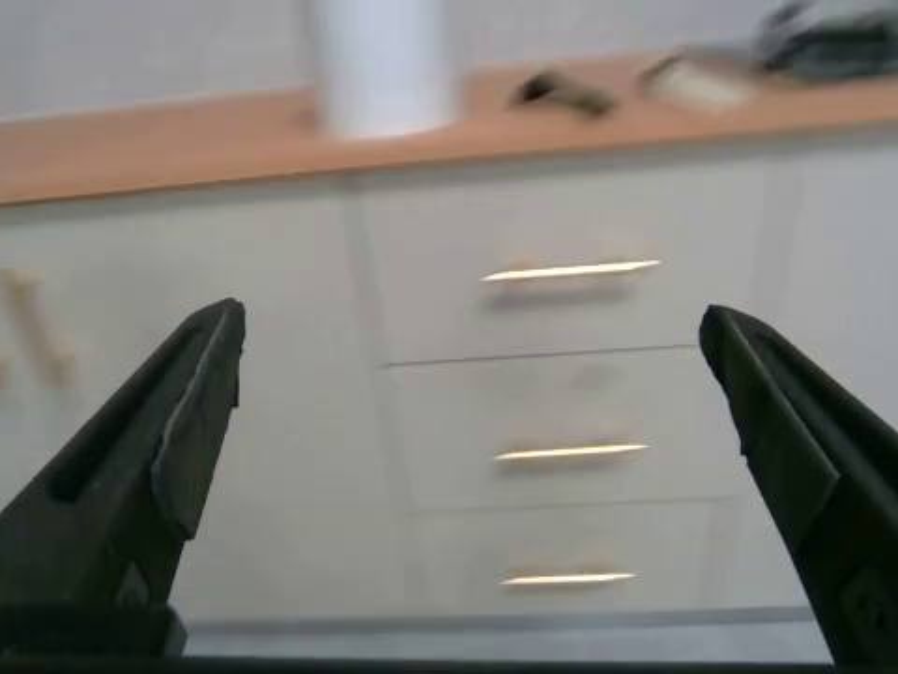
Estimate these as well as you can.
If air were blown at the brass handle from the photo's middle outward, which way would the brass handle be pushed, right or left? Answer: left
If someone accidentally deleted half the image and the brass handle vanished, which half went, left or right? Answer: left
